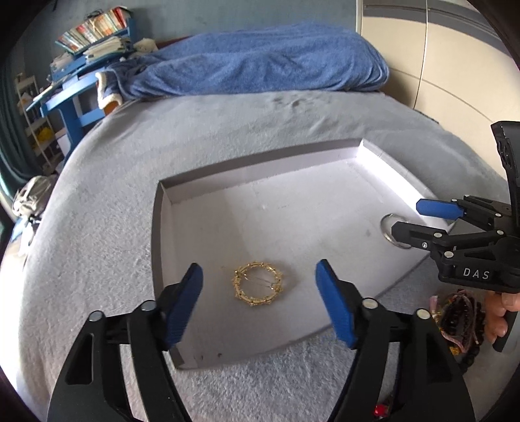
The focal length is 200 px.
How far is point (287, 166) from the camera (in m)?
0.25
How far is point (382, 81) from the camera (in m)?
0.68
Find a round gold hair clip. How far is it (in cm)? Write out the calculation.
Position in the image: (240, 274)
Edge pixels: (233, 285), (281, 280)
Size in pixels = √((281 - 233)² + (285 - 280)²) = 48 px
Real size ≈ 3.8 cm
Depth = focal length · real size / size in pixels = 200 · 3.8 / 48 = 15.8 cm
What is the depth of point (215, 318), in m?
0.14
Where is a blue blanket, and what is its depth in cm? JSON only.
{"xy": [307, 55], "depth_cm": 69.0}
